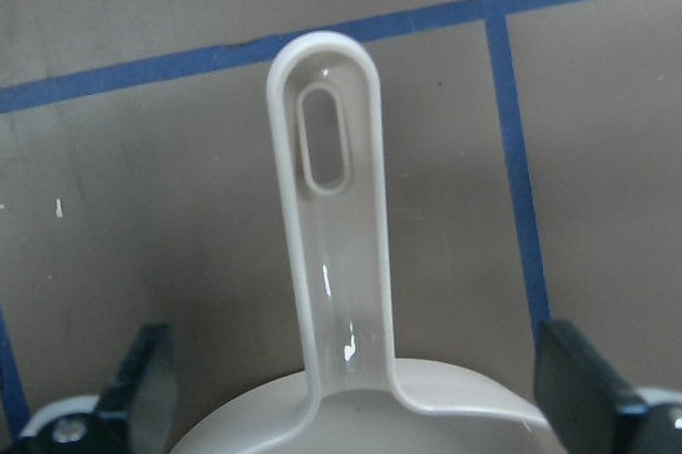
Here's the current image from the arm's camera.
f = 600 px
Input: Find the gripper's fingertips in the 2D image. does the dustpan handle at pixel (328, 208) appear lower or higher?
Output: Higher
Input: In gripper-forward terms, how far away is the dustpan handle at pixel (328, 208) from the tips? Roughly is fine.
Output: About 3 cm
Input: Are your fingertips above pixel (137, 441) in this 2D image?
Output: Yep
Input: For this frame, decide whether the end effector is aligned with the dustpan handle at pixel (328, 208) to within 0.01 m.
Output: Nope
